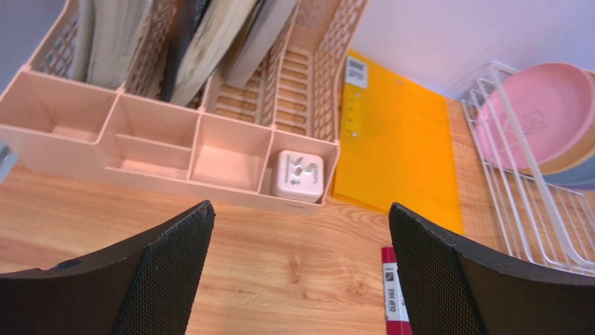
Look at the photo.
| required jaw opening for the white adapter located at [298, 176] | 2.3 in. |
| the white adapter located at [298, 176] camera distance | 14.1 in. |
